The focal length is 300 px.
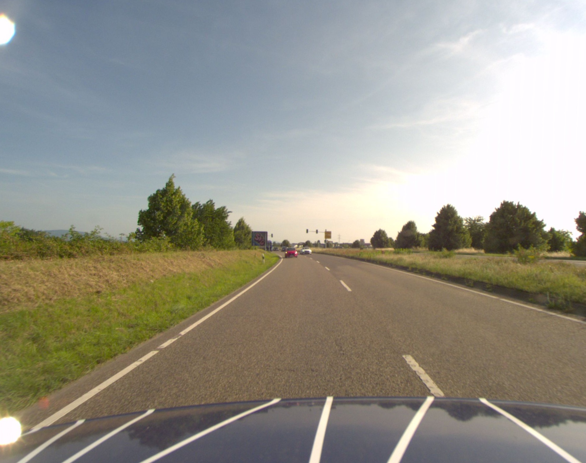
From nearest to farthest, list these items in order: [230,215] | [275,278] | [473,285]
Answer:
[473,285] < [275,278] < [230,215]

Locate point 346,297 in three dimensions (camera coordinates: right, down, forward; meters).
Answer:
(1.70, 2.08, 9.08)

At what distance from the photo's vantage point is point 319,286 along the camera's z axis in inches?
471

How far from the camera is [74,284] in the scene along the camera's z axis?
277 inches

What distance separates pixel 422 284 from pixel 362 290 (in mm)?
2617

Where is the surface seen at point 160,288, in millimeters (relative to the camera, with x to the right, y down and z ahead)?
(-3816, 1716, 9255)

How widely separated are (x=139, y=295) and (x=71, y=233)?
5.19m

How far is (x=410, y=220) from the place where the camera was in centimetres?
7156

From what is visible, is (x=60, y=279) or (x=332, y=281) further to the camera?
(x=332, y=281)

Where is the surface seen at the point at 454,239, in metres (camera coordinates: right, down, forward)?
(30.60, 1.51, 52.82)

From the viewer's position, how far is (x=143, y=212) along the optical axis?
19833 mm

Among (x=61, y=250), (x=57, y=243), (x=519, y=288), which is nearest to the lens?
(x=519, y=288)

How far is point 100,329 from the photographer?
5.92 meters

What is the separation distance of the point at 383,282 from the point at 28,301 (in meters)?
10.5

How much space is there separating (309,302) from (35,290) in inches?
234

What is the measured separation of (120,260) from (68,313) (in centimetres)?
504

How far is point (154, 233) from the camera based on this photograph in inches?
801

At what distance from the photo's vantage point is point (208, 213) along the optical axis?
30.5 m

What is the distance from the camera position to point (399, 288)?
1033 cm

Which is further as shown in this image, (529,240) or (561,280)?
(529,240)

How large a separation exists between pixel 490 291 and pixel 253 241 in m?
41.9

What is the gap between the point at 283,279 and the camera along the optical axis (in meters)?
15.5

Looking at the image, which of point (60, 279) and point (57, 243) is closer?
point (60, 279)
